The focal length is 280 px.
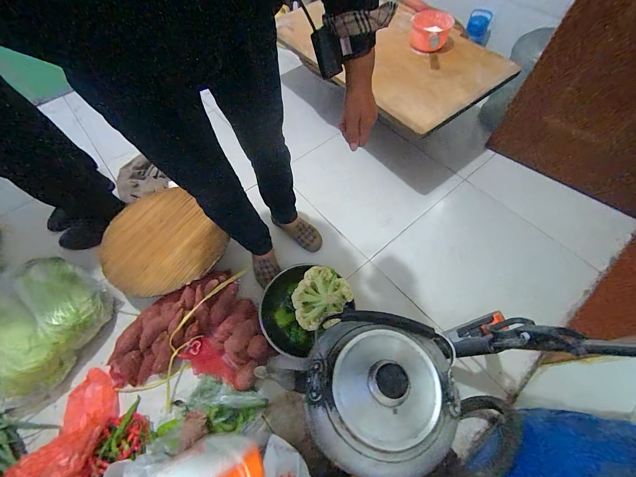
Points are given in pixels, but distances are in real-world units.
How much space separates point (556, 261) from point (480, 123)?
72.6 centimetres

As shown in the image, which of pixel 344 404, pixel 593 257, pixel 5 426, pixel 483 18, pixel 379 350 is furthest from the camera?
pixel 483 18

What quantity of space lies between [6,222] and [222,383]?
1.22m

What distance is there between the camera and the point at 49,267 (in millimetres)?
944

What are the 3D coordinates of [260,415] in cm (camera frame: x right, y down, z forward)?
(-16.3, 50.1, 79.7)

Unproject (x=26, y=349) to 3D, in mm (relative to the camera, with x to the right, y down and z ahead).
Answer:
(-821, 313, 795)

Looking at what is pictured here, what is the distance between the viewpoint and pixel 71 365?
862 millimetres

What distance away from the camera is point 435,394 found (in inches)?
15.06

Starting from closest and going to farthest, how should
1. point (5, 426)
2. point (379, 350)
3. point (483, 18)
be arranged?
point (379, 350) → point (5, 426) → point (483, 18)

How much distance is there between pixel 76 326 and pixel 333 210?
1044mm

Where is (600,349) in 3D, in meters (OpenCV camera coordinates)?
(0.446, 0.175, 0.445)

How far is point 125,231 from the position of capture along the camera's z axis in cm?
99.6

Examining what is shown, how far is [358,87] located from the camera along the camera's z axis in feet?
1.61

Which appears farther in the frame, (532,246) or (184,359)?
(532,246)

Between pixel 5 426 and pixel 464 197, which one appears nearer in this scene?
pixel 5 426

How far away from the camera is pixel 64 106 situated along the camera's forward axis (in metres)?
1.52

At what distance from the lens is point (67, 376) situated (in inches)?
33.90

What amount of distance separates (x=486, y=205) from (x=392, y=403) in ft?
4.26

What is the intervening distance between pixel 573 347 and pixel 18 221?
6.322 ft

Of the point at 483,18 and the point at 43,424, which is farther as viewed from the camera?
the point at 483,18

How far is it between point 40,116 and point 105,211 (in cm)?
38.9

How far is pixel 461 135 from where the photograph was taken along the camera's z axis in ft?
4.70

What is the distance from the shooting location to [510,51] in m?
1.17
